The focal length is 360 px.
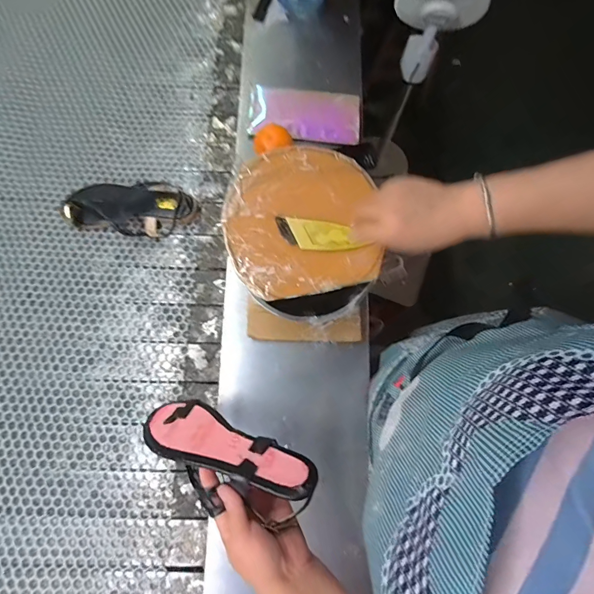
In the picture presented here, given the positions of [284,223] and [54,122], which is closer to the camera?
[284,223]

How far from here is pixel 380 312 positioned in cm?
114.2

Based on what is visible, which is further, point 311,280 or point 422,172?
point 422,172

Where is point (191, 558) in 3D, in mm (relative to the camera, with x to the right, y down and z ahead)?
(-152, 378, 519)

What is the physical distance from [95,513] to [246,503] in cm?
31.1

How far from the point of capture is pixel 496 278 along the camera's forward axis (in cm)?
130.2

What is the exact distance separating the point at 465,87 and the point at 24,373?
76.17 inches

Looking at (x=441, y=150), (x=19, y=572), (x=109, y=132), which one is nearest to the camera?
(x=19, y=572)

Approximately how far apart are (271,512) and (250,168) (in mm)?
461

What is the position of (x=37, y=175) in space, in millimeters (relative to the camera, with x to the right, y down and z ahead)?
(-487, -228, 673)

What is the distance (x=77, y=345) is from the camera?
59.0 centimetres

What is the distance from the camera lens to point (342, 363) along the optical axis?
1.970ft

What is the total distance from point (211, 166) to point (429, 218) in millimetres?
459

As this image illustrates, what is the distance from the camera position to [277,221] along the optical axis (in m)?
0.54

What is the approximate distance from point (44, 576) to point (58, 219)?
56.1 cm

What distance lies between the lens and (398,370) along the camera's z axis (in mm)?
461

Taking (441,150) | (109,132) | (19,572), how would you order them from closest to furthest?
1. (19,572)
2. (109,132)
3. (441,150)

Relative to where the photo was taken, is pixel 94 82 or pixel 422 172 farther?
pixel 422 172

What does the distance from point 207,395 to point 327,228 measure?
326 millimetres

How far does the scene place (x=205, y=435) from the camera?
16.15 inches

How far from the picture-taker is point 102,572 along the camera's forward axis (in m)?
0.51

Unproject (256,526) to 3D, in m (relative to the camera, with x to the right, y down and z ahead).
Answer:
(-0.040, 0.229, 0.359)

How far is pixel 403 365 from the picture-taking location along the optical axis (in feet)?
1.50
